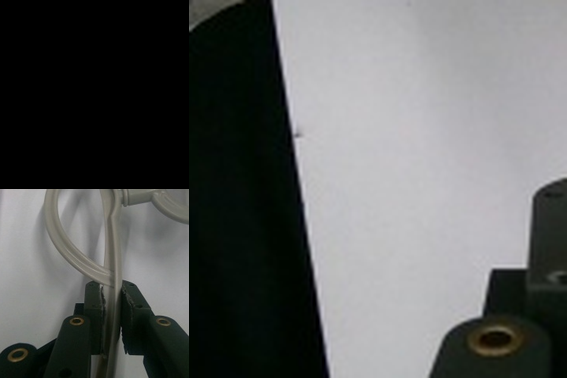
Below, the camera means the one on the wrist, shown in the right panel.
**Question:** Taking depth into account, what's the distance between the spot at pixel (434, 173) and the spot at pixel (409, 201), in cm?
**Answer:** 1.1 cm.

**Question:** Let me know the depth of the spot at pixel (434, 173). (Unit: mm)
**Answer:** 194 mm.

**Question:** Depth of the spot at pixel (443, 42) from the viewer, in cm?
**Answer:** 21.9 cm.

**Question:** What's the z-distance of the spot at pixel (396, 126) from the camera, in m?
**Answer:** 0.207 m.

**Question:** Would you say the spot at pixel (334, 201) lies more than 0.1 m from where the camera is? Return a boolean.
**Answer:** True

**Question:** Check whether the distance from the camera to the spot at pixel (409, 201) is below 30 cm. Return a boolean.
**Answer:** True

